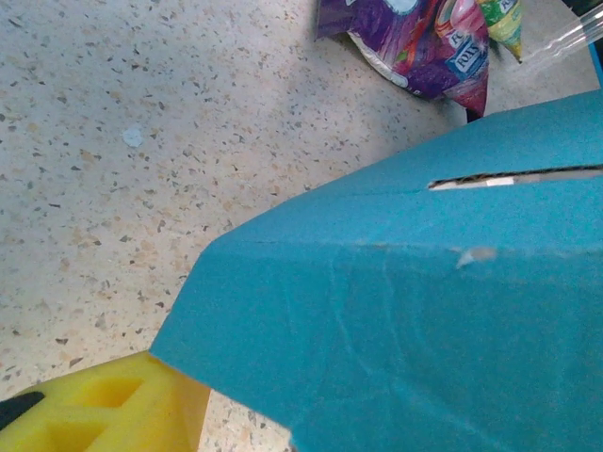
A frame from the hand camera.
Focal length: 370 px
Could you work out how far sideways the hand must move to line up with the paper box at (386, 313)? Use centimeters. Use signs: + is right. 1.2
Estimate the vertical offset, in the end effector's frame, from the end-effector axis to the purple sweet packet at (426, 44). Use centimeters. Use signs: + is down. -7.0
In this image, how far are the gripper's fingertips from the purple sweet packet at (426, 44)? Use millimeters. 230
